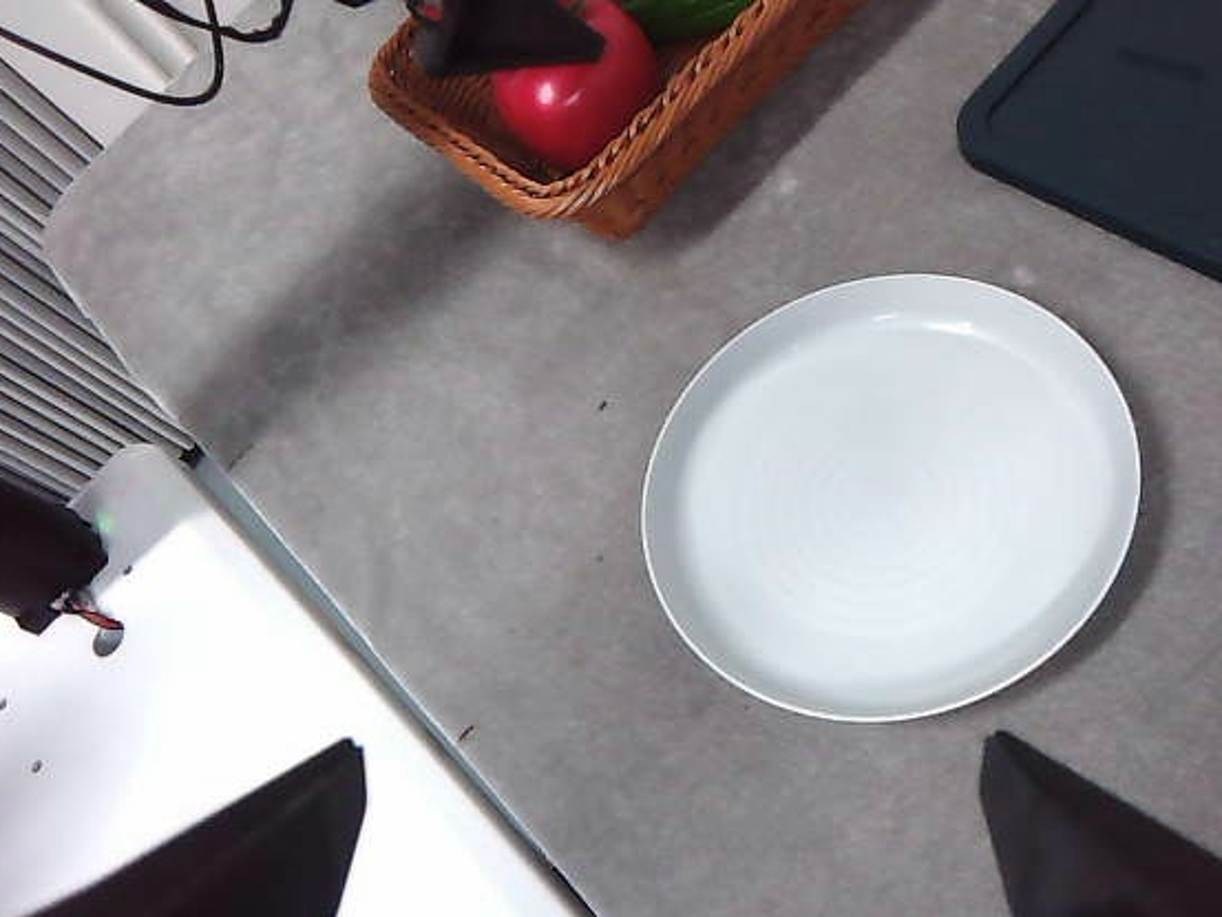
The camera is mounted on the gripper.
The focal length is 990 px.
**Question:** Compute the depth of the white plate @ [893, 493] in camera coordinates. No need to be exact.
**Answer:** 39 cm

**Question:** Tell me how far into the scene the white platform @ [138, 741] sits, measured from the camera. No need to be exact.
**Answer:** 48 cm

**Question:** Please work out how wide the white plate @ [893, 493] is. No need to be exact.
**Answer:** 19 cm

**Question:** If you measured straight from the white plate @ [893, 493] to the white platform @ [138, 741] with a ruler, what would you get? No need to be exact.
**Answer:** 38 cm

